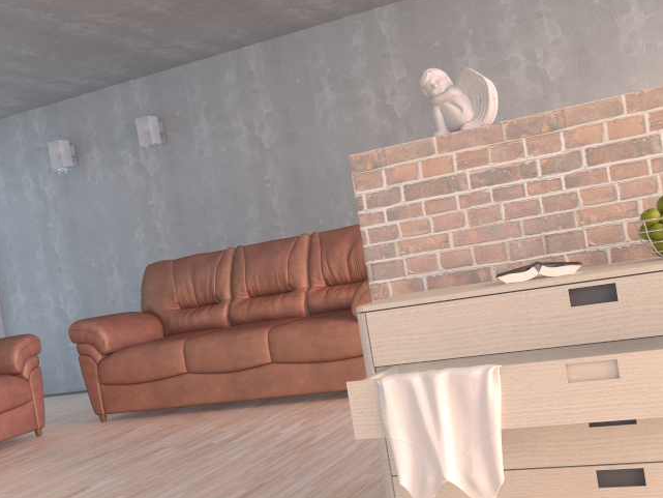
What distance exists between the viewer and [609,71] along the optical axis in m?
6.09

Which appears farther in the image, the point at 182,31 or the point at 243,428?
the point at 182,31

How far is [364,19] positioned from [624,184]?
4.37 metres

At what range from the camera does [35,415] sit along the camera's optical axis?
5.35 m

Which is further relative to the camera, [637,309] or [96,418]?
[96,418]

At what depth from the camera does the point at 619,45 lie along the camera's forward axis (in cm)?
606

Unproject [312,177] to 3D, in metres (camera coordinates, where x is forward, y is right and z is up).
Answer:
(6.86, -0.14, 0.53)

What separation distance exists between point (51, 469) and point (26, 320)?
158 inches

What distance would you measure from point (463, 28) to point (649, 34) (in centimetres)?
117

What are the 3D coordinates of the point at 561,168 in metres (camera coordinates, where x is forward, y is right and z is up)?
(2.64, 0.64, 0.22)

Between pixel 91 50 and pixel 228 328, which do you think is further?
pixel 91 50

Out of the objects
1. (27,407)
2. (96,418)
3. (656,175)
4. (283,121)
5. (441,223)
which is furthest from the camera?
(283,121)

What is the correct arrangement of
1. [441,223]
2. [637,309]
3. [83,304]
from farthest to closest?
[83,304], [441,223], [637,309]

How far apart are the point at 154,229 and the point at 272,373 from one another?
8.75 feet

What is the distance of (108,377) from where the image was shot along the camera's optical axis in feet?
18.1

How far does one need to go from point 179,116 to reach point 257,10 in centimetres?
141

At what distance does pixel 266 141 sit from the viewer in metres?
6.99

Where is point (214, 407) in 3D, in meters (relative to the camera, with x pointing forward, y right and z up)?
(5.48, -0.71, -0.96)

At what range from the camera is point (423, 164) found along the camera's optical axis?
2.78 meters

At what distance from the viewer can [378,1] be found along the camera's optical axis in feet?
21.2

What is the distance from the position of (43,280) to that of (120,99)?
171cm

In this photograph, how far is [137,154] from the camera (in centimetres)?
742

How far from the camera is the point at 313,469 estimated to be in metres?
3.34
